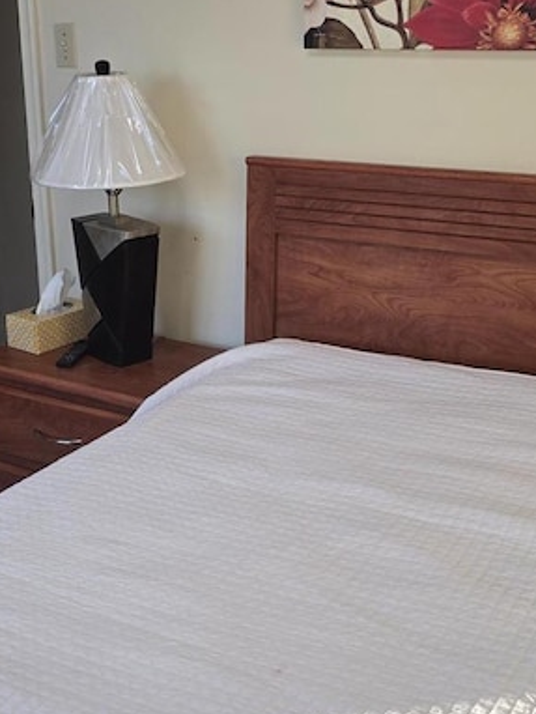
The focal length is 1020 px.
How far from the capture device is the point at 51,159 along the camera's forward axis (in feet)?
7.84

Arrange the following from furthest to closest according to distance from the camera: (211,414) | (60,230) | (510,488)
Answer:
(60,230) > (211,414) > (510,488)

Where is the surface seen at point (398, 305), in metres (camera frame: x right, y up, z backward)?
(0.30, 0.12, -2.35)

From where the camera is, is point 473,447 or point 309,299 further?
point 309,299

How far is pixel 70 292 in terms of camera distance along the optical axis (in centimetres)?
279

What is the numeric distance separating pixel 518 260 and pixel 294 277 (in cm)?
54

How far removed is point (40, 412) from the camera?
99.9 inches

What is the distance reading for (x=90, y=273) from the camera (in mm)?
2488

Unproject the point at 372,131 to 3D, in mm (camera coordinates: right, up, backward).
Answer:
(242, 522, -2355)

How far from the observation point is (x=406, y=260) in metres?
2.32

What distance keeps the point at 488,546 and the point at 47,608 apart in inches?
25.2

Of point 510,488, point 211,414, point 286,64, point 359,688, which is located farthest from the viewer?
point 286,64

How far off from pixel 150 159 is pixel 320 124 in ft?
1.35

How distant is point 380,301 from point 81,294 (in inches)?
34.2

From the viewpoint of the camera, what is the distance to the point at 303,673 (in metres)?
1.25

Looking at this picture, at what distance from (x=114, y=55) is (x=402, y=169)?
0.86m

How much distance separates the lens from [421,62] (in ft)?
7.42

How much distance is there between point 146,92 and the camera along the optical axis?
2618mm

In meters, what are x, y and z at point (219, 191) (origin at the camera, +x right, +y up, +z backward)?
(-0.12, 0.42, -2.59)

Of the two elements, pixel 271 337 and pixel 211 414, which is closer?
pixel 211 414

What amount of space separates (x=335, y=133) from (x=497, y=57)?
415 mm

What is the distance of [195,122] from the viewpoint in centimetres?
257

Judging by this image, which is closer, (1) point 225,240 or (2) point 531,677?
(2) point 531,677
